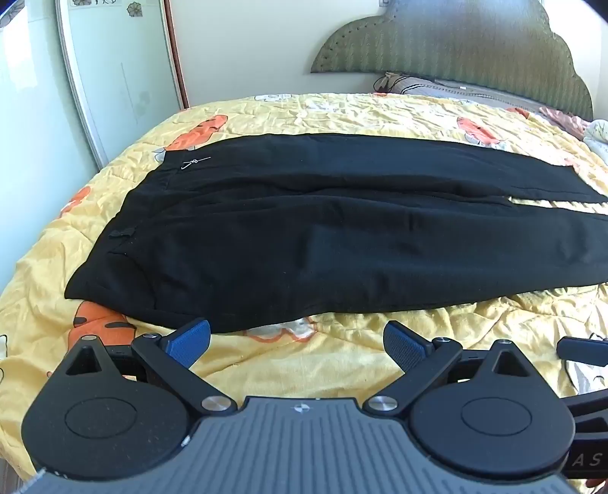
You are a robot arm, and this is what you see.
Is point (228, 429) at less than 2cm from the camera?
Nope.
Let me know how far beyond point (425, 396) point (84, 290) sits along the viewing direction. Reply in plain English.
Roughly 15.0cm farther from the camera.
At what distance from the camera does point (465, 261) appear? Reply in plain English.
I'd say 21.9cm.
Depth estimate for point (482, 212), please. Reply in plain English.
Estimated at 26.2cm.
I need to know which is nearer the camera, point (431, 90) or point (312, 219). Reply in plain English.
Point (312, 219) is the nearer one.
